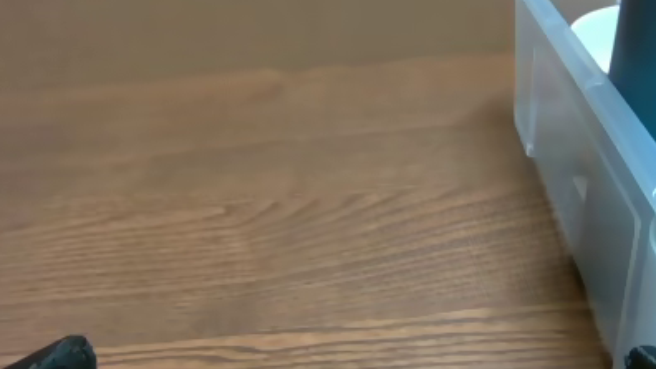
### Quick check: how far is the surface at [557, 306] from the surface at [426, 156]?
Around 17.5 cm

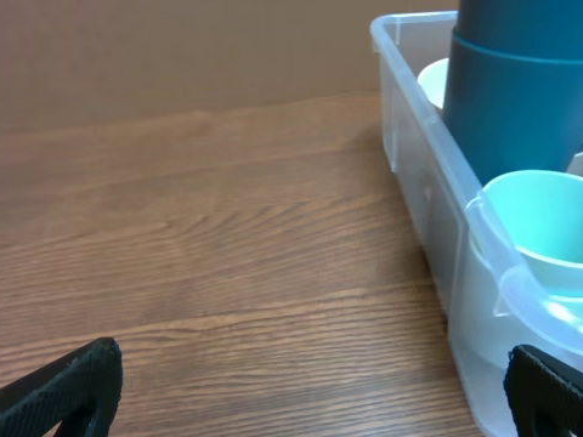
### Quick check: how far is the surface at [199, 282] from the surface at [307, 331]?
Around 10.4 cm

